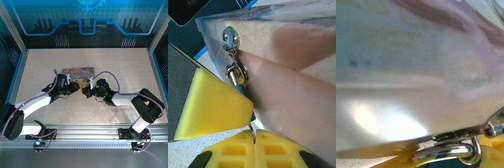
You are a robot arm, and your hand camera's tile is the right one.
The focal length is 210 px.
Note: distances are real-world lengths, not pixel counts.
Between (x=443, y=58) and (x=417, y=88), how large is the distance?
10mm

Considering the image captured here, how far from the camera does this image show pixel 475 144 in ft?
0.246

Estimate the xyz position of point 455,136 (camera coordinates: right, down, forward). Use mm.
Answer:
(13, 18, 71)

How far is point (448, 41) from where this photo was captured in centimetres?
5.2

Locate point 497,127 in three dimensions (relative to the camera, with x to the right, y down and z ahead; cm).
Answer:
(2.8, 1.6, 7.1)

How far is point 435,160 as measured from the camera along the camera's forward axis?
73 millimetres

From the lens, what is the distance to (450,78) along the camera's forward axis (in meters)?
0.049

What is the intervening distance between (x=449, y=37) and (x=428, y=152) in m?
0.041

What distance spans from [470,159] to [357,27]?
0.059m

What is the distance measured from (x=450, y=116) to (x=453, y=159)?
0.028m

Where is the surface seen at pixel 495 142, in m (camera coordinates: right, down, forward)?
(0.042, 0.032, 0.109)

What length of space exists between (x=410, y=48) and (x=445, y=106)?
0.018 m

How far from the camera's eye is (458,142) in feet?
0.241

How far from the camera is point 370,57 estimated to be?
42 millimetres

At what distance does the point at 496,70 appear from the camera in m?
0.057

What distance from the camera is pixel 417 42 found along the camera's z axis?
0.156ft

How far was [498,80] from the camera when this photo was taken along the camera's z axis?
0.056 metres
